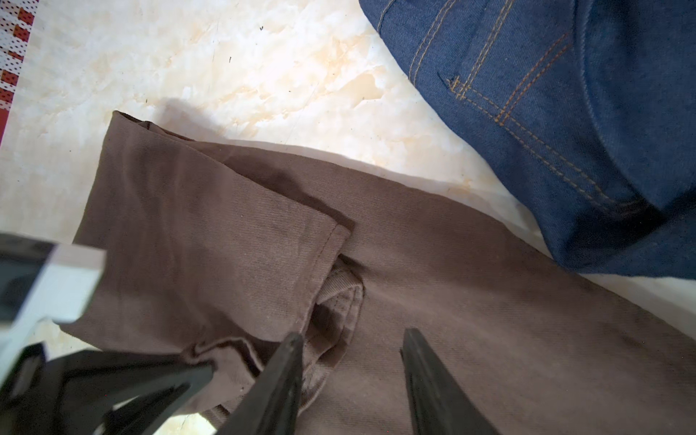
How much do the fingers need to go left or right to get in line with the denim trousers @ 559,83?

Right by 11.2 centimeters

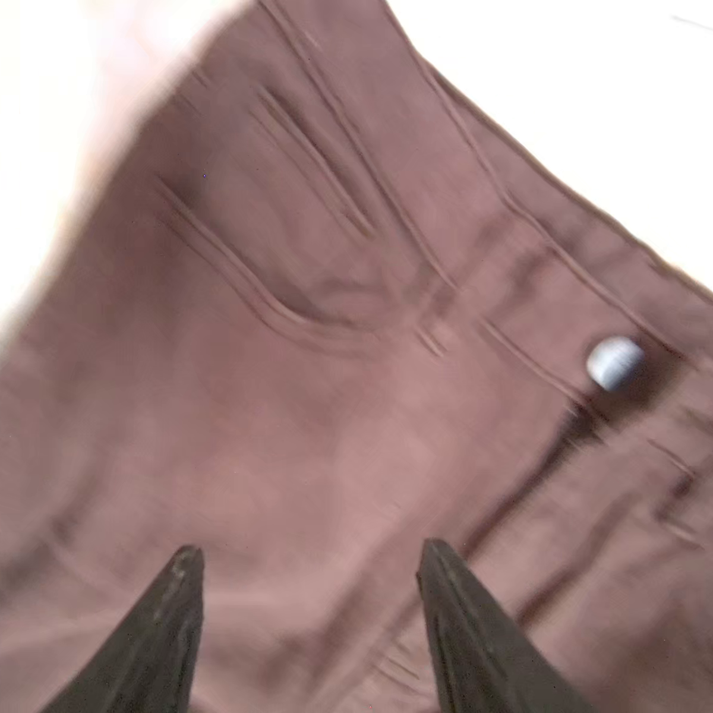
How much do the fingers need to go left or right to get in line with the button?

Right by 11.7 centimeters

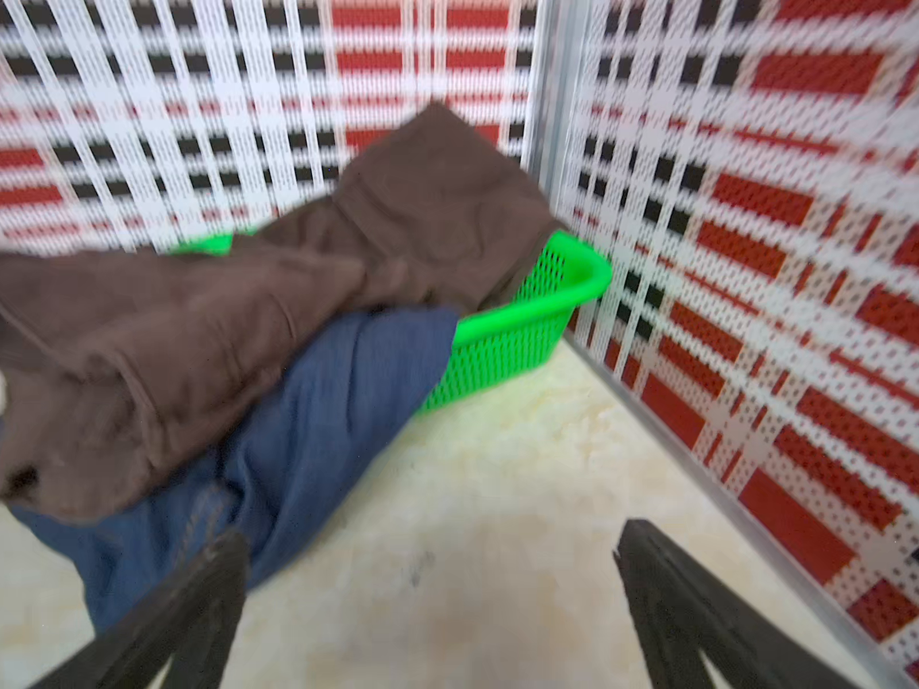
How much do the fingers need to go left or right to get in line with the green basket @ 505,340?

Right by 6.1 centimeters

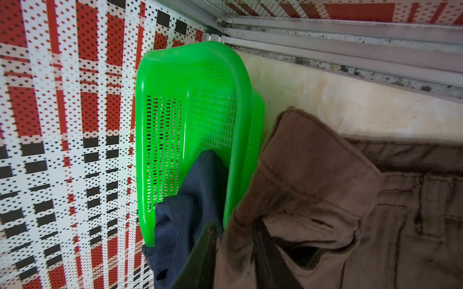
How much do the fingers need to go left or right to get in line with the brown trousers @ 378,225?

Right by 13.5 centimeters

